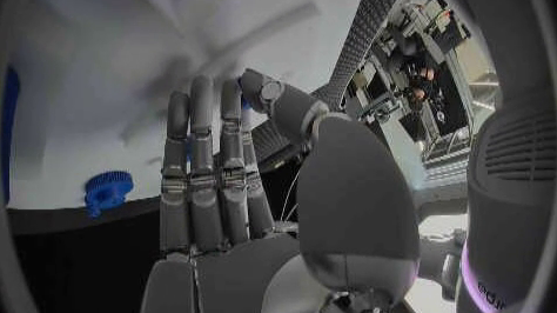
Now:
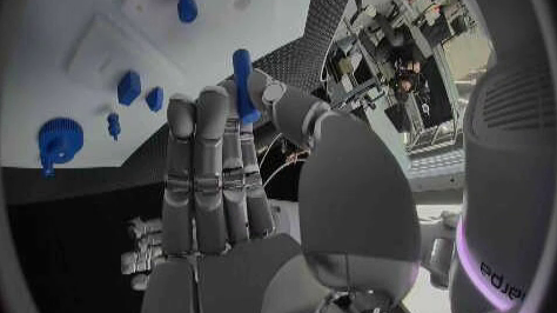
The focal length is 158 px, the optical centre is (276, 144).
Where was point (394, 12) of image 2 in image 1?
[405, 21]
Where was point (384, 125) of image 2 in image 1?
[399, 134]
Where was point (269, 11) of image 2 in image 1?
[305, 71]
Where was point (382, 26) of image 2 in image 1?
[394, 36]
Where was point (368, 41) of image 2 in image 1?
[380, 51]
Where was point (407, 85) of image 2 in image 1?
[420, 93]
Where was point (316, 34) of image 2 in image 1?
[340, 75]
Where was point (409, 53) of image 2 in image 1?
[422, 61]
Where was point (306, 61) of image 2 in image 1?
[328, 96]
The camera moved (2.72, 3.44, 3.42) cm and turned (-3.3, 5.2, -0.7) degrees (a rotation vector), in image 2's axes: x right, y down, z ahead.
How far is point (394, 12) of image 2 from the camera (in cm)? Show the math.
In image 1: (405, 21)
Lens distortion: too large to triangulate
Estimated depth ≈ 169.7 cm
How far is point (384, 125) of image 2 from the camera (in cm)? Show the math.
In image 1: (399, 134)
Lens distortion: too large to triangulate
Estimated depth ≈ 322.8 cm
